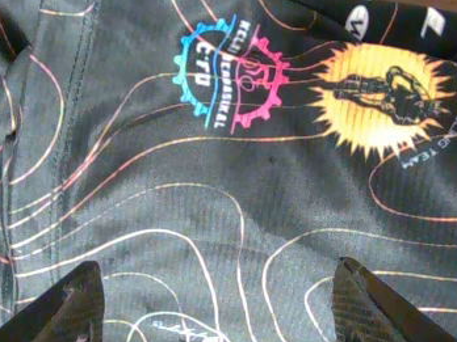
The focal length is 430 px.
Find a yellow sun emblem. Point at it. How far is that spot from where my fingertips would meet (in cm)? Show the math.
Where the fingertips would meet: pixel (214, 294), depth ~ 9.5 cm
Yellow sun emblem: pixel (378, 85), depth ~ 12.7 cm
Ahead = object depth - fingertip depth = 12.7 - 9.5 = 3.2 cm
Right of the fingertips ~ 4.9 cm
Down from the fingertips ~ -5.1 cm
Straight-line distance = sqrt(ahead**2 + right**2 + down**2) = sqrt(3.2**2 + 4.9**2 + (-5.1)**2) = 7.8 cm
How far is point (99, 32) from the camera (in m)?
0.149
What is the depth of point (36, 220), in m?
0.157
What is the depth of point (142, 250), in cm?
15.8
